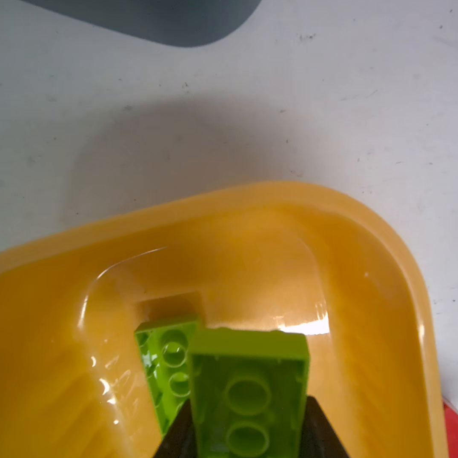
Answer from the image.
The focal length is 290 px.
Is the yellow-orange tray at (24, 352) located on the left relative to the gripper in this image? Yep
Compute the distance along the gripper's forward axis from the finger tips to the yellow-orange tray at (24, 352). About 3.0cm
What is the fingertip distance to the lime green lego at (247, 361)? About 3.2cm
